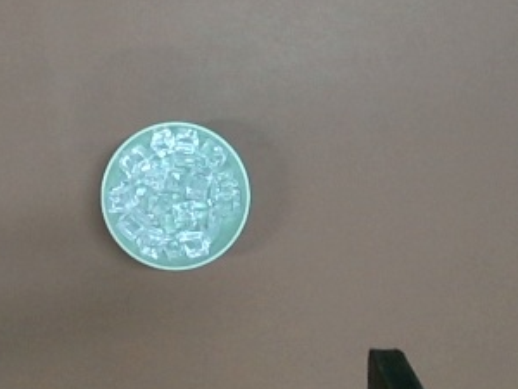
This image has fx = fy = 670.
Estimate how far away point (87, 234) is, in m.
0.652
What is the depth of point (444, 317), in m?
0.666
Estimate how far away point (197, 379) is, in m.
0.660
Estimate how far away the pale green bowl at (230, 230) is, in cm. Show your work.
Real size ≈ 13.6 cm
Edges: (175, 121), (175, 270)
Size in the image = 270 - 121 = 149 px
Distance = focal length × real size / size in the image = 670 × 13.6 / 149 = 61.2 cm
